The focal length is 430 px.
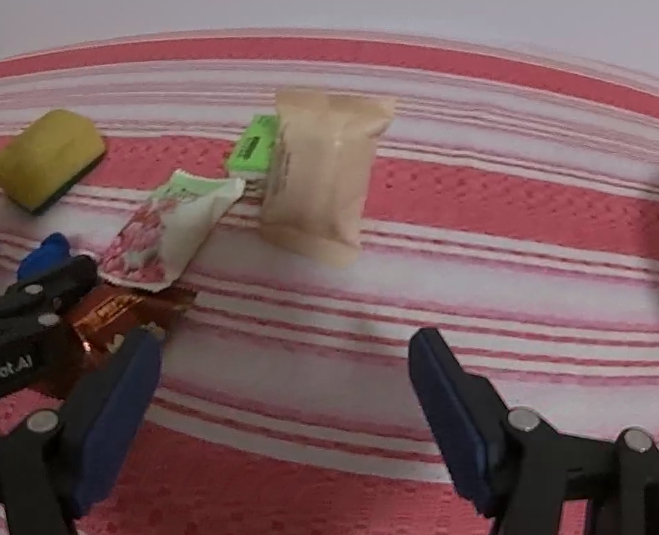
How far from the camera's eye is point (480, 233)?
0.674 feet

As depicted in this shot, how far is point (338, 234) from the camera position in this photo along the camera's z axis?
180 millimetres

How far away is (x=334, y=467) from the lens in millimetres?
141

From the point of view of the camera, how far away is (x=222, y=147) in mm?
250

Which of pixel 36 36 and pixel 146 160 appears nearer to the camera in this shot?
pixel 146 160

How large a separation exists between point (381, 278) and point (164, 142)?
16.8 cm

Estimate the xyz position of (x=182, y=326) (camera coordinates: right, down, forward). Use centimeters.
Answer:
(-6.2, 2.6, 17.5)

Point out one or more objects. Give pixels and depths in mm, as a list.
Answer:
- tabletop (296,481): 138 mm
- brown foil wrapper (128,313): 151 mm
- beige sealed snack pouch (324,173): 163 mm

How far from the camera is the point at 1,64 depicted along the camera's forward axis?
1.268 feet

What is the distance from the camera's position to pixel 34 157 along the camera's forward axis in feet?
0.65

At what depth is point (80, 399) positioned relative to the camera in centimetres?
7.5

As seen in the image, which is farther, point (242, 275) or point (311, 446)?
point (242, 275)

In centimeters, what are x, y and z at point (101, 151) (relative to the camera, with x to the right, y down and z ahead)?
(-14.3, -7.1, 23.4)

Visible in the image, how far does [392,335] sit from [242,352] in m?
0.06

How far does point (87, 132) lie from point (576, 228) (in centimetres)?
28.9

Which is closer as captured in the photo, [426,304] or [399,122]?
[426,304]

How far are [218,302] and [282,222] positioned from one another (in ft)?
0.15

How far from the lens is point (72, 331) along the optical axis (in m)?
0.13
